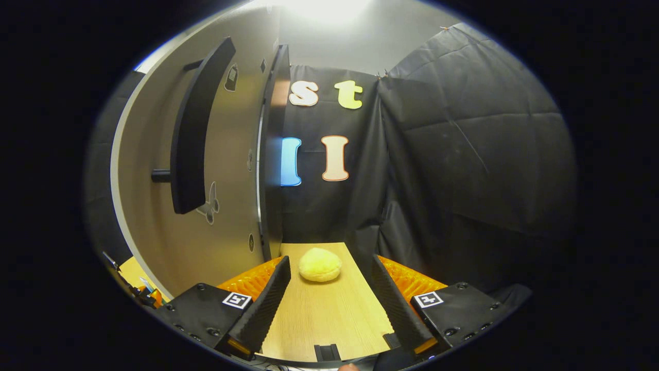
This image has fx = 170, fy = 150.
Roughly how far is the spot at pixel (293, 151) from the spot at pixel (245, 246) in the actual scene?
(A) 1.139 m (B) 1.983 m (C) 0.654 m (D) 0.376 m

C

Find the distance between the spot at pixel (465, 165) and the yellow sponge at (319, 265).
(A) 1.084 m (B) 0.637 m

B

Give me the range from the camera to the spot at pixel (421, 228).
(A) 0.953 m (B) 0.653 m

B

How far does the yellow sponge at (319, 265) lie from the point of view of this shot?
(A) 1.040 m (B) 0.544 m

B

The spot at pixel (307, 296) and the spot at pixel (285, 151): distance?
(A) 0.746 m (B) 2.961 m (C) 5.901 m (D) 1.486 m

A

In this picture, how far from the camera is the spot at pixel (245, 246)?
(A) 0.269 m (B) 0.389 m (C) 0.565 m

A

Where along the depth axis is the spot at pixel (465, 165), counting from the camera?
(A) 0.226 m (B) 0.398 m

B

